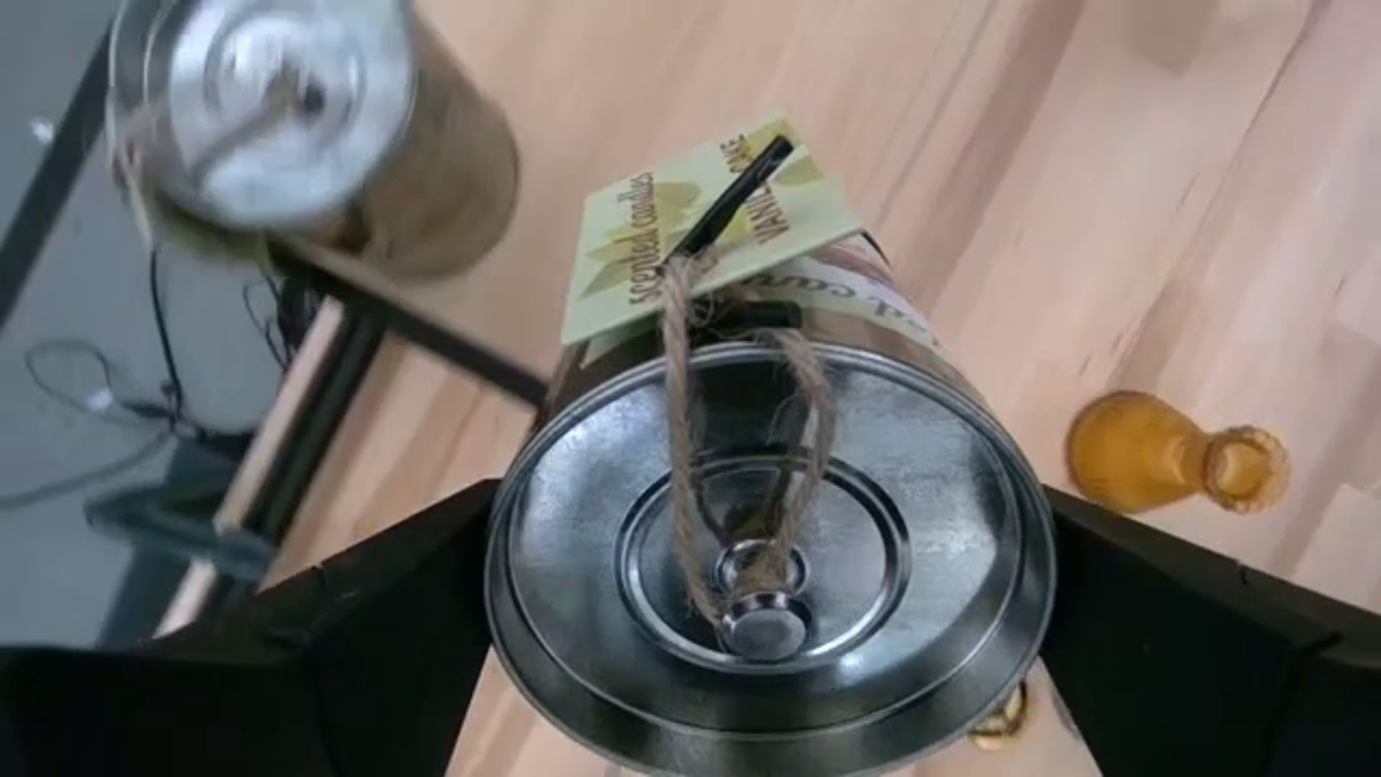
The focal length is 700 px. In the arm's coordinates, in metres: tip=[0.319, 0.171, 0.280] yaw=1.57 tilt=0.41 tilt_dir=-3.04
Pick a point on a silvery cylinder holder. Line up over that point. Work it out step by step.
Silvery cylinder holder: pixel (767, 542)
Spot straight below the gripper: (760, 517)
Gap right in the picture: about -0.001 m
Gap up in the picture: about 0.000 m
Picture right, in the arm's axes = (cos(yaw), sin(yaw)) = (cos(1.57), sin(1.57)) = (0.001, 1.000)
Picture up, in the arm's axes = (-sin(yaw), cos(yaw)) = (-1.000, 0.001)
Move = gap right * picture right + gap up * picture up = -0.001 * (0.001, 1.000) + 0.000 * (-1.000, 0.001) = (0.000, -0.001) m
Target = tip + move = (0.319, 0.171) + (0.000, -0.001) = (0.319, 0.170) m
Length of the move = sqrt(0.000^2 + (-0.001)^2) = 0.001 m
Already lined up (within 0.02 m)? 0.001 < 0.02, so yes
